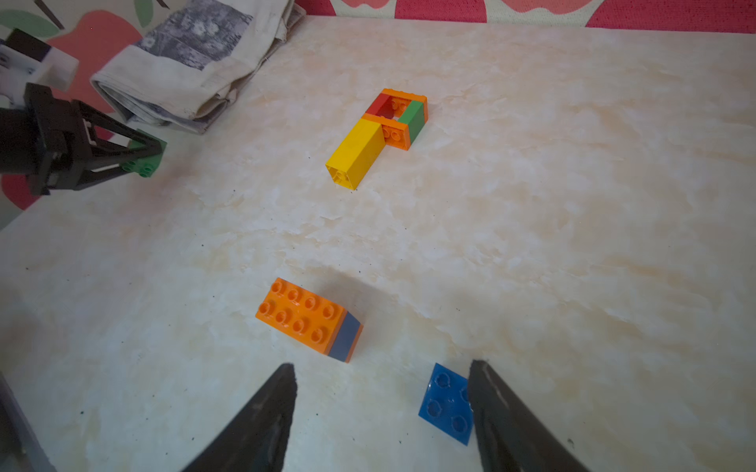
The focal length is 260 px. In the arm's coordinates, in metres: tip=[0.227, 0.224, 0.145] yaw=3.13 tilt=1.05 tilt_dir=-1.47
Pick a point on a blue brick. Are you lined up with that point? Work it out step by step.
Blue brick: at (445, 410)
Going straight down, the gripper lands at: (415, 397)
Gap right in the image ≈ 0.022 m
Gap up in the image ≈ -0.008 m
Image right, in the arm's axes = (cos(yaw), sin(yaw)) = (cos(3.13), sin(3.13)) = (-1.000, 0.012)
Image up, in the arm's axes = (-sin(yaw), cos(yaw)) = (-0.012, -1.000)
Move = gap right · image right + gap up · image up = 0.022 · (-1.000, 0.012) + (-0.008) · (-0.012, -1.000) = (-0.022, 0.008) m
Target = tip + move = (0.227, 0.224) + (-0.022, 0.008) = (0.205, 0.232) m
Length of the move = √((-0.022)² + 0.008²) = 0.023 m
Lined up (within 0.02 m)? 0.023 ≥ 0.02, so no
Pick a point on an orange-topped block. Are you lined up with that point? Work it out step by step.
Orange-topped block: at (300, 313)
Going straight down, the gripper lands at: (415, 397)
Gap right in the image ≈ -0.076 m
Gap up in the image ≈ 0.047 m
Image right, in the arm's axes = (cos(yaw), sin(yaw)) = (cos(3.13), sin(3.13)) = (-1.000, 0.012)
Image up, in the arm's axes = (-sin(yaw), cos(yaw)) = (-0.012, -1.000)
Move = gap right · image right + gap up · image up = -0.076 · (-1.000, 0.012) + 0.047 · (-0.012, -1.000) = (0.075, -0.048) m
Target = tip + move = (0.227, 0.224) + (0.075, -0.048) = (0.302, 0.176) m
Length of the move = √(0.075² + (-0.048)²) = 0.089 m
Lined up (within 0.02 m)? 0.089 ≥ 0.02, so no
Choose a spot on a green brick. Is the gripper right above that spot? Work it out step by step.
Green brick: at (413, 117)
Going straight down, the gripper lands at: (415, 397)
Gap right in the image ≈ 0.018 m
Gap up in the image ≈ 0.270 m
Image right, in the arm's axes = (cos(yaw), sin(yaw)) = (cos(3.13), sin(3.13)) = (-1.000, 0.012)
Image up, in the arm's axes = (-sin(yaw), cos(yaw)) = (-0.012, -1.000)
Move = gap right · image right + gap up · image up = 0.018 · (-1.000, 0.012) + 0.270 · (-0.012, -1.000) = (-0.021, -0.270) m
Target = tip + move = (0.227, 0.224) + (-0.021, -0.270) = (0.206, -0.046) m
Length of the move = √((-0.021)² + (-0.270)²) = 0.271 m
Lined up (within 0.02 m)? 0.271 ≥ 0.02, so no
